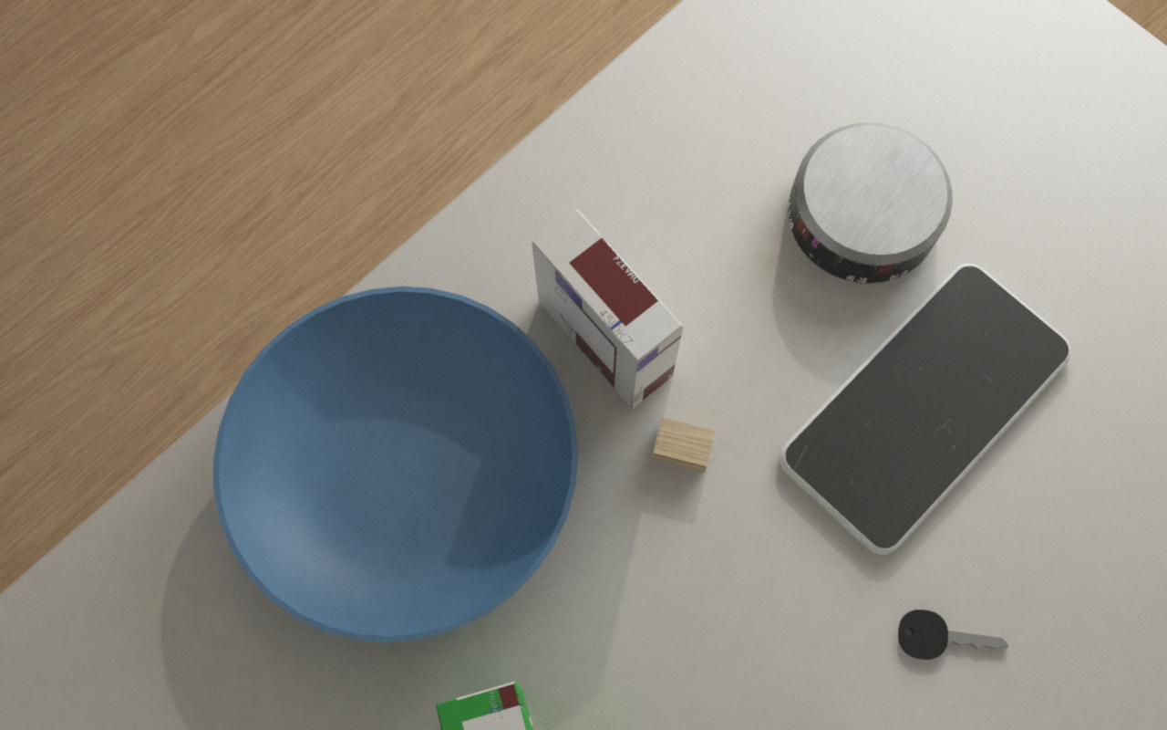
Query: Measure how far the spot at (514, 546) and the can at (869, 203) are from each other.
Result: Approximately 26.2 cm.
Query: Estimate, in the real 3D scene, the distance from the spot at (115, 436) to the block at (683, 444).
Result: Approximately 91.8 cm.
Query: What's the depth of the bowl at (395, 464) in this frame?
Result: Approximately 63.9 cm.
Query: Using depth, how far is the bowl at (395, 464) from the spot at (686, 484)?
Result: Approximately 15.4 cm.
